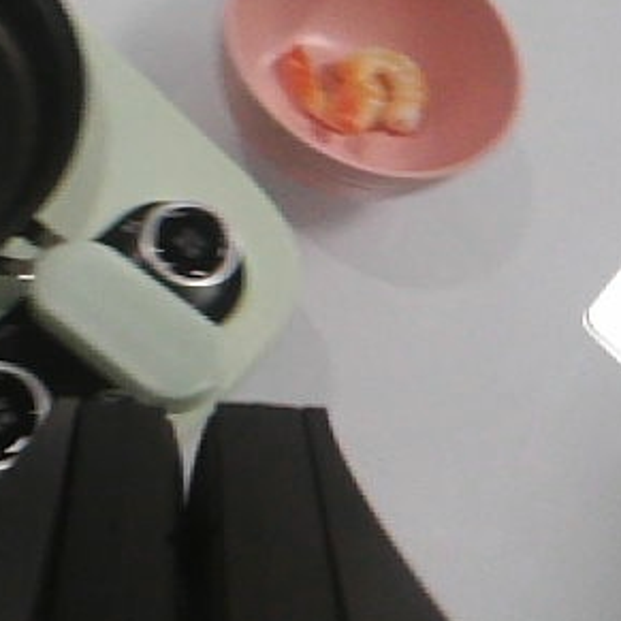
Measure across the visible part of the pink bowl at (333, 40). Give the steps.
True span: about 12.8 cm
Endpoints: (228, 14), (520, 87)
Apparent span = sqrt((520 - 228)^2 + (87 - 14)^2) = 301 px
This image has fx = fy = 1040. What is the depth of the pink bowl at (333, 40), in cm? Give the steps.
Depth = focal length * true span / apparent span = 1040 * 12.8 / 301 = 44.2 cm
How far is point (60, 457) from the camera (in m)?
0.101
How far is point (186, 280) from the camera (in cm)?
33.3
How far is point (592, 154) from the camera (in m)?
0.526
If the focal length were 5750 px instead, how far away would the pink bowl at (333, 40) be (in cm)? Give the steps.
Depth = focal length * true span / apparent span = 5750 * 12.8 / 301 = 244.5 cm
